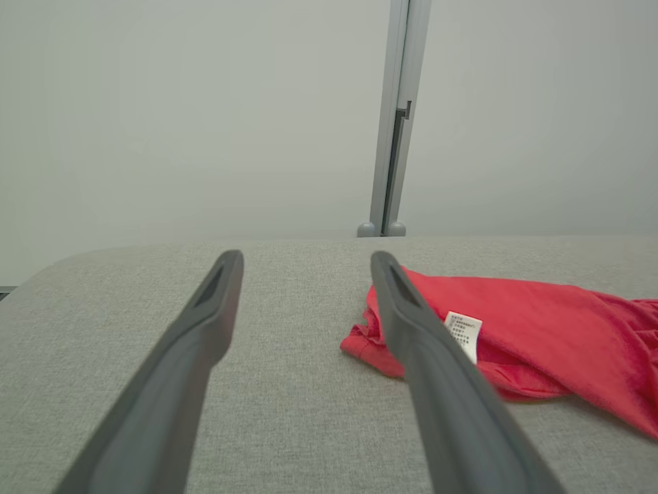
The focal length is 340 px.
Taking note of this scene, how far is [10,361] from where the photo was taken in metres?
0.26

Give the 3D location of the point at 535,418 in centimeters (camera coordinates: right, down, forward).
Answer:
(13.5, 11.2, 22.2)

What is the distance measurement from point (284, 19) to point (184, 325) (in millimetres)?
633

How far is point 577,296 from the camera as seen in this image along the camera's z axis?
264 millimetres

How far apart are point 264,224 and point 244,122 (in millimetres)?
221

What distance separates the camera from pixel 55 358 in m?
0.26

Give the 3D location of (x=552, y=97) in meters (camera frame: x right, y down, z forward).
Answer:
(0.434, -0.291, 0.646)

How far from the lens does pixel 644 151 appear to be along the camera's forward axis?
0.71m

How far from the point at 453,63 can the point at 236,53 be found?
39.3 cm

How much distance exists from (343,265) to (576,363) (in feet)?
0.73

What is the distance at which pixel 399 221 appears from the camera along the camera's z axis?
0.77 metres

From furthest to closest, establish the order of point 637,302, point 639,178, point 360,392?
1. point 639,178
2. point 637,302
3. point 360,392

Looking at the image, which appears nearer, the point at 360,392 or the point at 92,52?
the point at 360,392

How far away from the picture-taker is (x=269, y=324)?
0.966 feet

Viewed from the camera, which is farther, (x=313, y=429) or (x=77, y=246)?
(x=77, y=246)

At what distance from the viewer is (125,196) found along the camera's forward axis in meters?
0.70

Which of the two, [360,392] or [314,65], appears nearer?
[360,392]

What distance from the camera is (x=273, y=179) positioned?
2.295ft

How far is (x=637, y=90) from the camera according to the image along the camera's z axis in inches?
25.39

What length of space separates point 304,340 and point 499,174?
24.87 inches

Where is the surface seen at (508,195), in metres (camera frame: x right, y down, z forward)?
(0.399, -0.115, 0.749)

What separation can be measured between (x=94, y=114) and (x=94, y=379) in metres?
0.58

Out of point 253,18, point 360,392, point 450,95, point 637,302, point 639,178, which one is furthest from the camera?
point 639,178
